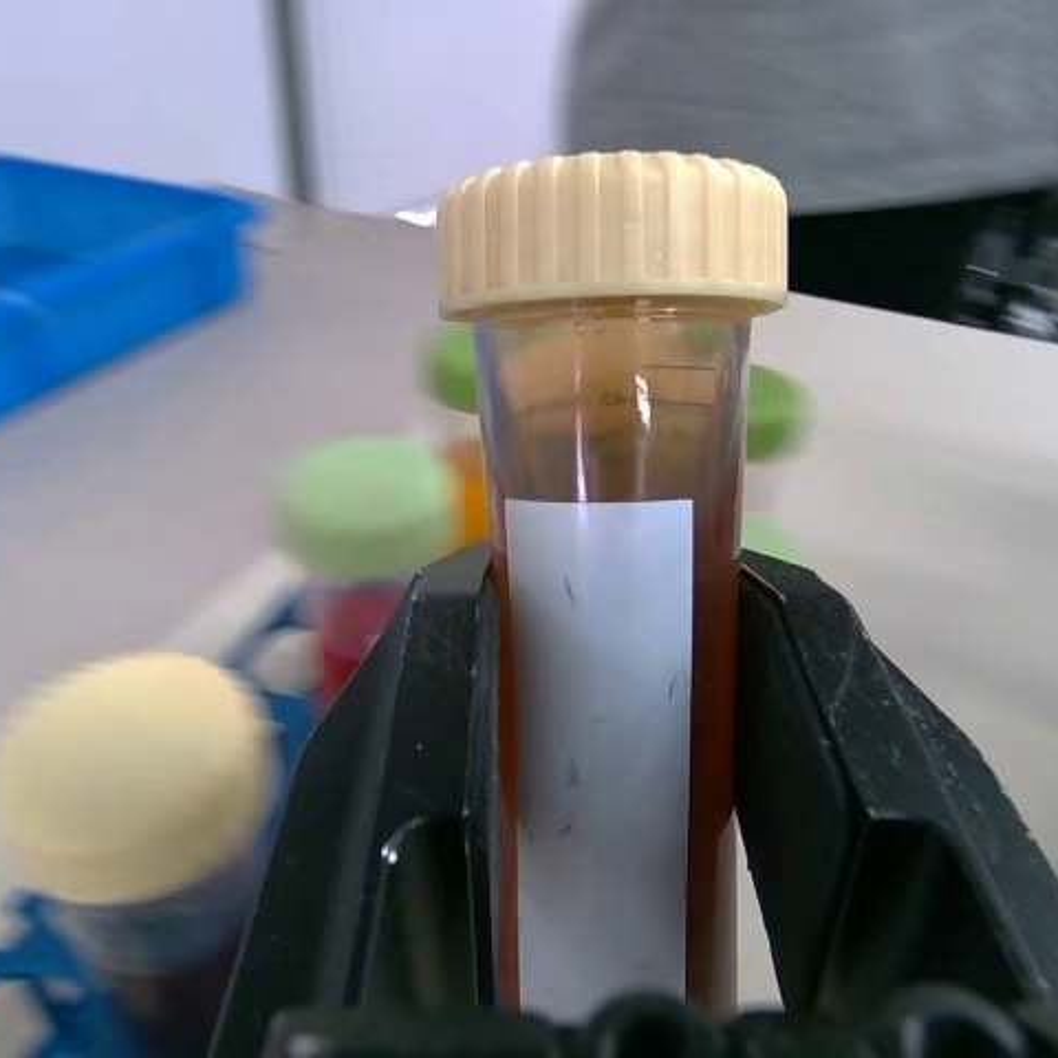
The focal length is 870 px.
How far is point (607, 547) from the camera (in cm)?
7.6
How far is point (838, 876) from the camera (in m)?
0.06
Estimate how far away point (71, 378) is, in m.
0.44
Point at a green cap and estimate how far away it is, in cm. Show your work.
Position in the image: (366, 508)
Endpoints: (278, 508), (455, 508)
Span in pixels = 455 - 278 = 177 px
True span: about 3.6 cm
Depth = focal length * true span / span in pixels = 870 * 3.6 / 177 = 17.7 cm
